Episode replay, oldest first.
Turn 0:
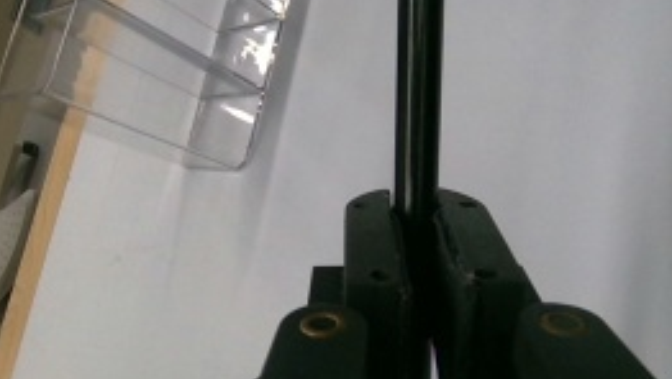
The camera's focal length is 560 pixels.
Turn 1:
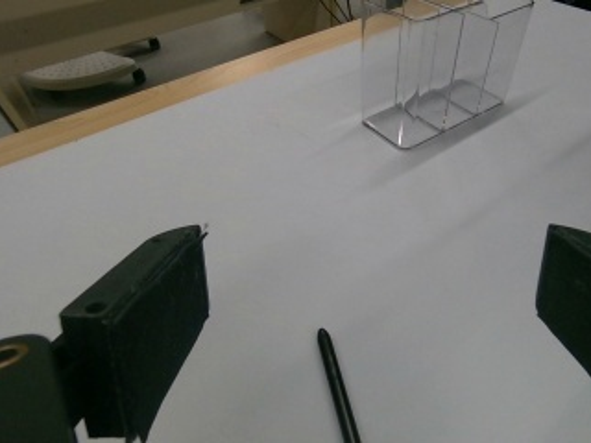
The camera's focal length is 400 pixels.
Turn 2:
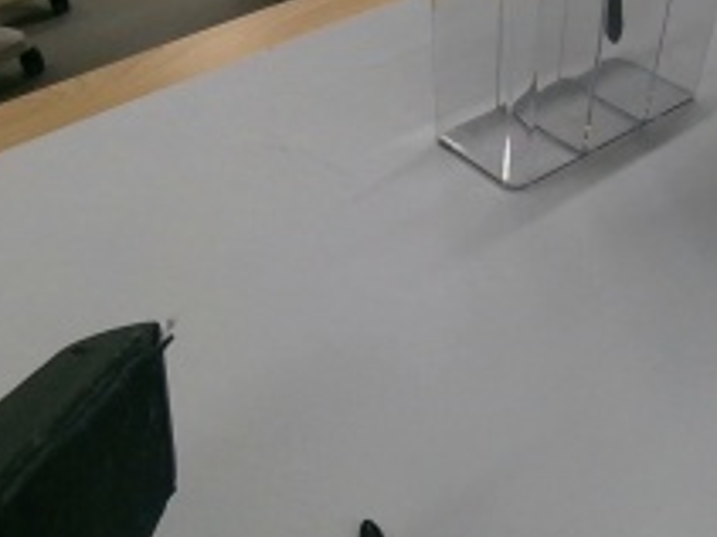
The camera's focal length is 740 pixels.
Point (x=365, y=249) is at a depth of 12 inches.
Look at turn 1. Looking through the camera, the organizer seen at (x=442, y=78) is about 11 inches away.
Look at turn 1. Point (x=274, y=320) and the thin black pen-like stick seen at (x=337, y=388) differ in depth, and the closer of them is the thin black pen-like stick seen at (x=337, y=388).
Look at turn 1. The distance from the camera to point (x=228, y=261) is 10 inches.
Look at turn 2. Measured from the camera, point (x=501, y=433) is 9 inches away.
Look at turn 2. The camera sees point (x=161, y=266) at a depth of 12 inches.
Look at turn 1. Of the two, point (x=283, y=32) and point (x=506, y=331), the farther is point (x=283, y=32).
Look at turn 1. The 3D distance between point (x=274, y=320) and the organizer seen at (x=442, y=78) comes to 8 inches.
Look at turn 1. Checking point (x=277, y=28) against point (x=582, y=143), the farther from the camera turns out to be point (x=277, y=28).
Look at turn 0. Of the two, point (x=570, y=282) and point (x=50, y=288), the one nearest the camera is point (x=570, y=282).
